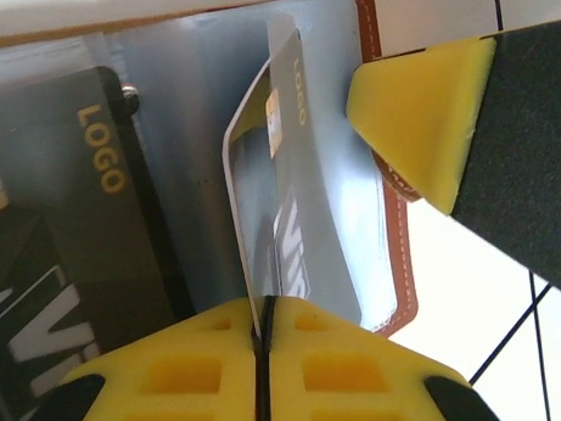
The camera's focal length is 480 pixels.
Input: If I push the black card @ 4,254 from its right side, will it move away from the centre or toward the centre of the photo? Return JSON.
Output: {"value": "away from the centre"}
Input: Leaving out the nearer of the grey card @ 290,218 and the black card @ 4,254 to the camera, is the black card @ 4,254 the one left? Return JSON.
Output: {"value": "no"}
Input: A helper must lay a rope straight from the camera to one object. Which requires the shortest rope, the black card @ 4,254 or the grey card @ 290,218? Return JSON.
Output: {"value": "the black card"}
Input: Would nudging the black card @ 4,254 leftward in the camera's view give it more room from the grey card @ 290,218? Return JSON.
Output: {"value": "yes"}
